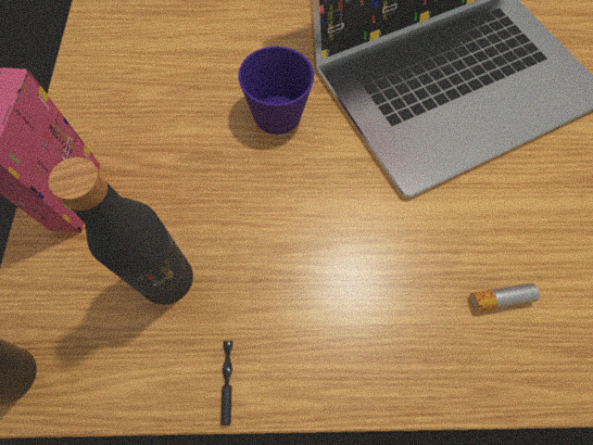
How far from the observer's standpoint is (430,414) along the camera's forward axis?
0.43 metres

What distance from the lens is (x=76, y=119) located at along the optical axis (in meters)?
0.56

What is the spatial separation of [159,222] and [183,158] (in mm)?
204

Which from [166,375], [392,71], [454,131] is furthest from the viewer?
[392,71]

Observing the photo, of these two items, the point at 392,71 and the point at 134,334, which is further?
the point at 392,71

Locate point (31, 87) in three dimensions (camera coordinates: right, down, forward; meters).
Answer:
(-0.243, -0.123, 0.391)

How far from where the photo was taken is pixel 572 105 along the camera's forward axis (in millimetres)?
578

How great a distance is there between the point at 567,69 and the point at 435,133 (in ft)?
0.76

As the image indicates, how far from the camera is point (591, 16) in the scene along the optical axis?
662mm

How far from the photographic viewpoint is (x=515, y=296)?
0.46 meters

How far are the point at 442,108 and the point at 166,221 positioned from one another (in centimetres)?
38.6

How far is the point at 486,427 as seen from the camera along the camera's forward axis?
42.9 centimetres

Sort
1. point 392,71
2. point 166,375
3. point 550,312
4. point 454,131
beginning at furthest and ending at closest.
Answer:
point 392,71
point 454,131
point 550,312
point 166,375

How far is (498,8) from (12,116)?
2.158ft

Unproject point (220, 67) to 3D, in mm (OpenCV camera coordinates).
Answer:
(-107, -220, 604)

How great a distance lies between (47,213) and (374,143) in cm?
38.6

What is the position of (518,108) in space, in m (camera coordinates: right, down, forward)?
(0.298, -0.152, 0.573)

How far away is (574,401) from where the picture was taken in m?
0.44

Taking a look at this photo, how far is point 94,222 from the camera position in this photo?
298 millimetres

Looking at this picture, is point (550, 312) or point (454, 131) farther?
point (454, 131)

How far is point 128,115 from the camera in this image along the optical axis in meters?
0.57

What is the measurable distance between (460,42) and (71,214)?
0.57 m

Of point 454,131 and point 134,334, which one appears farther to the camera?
point 454,131
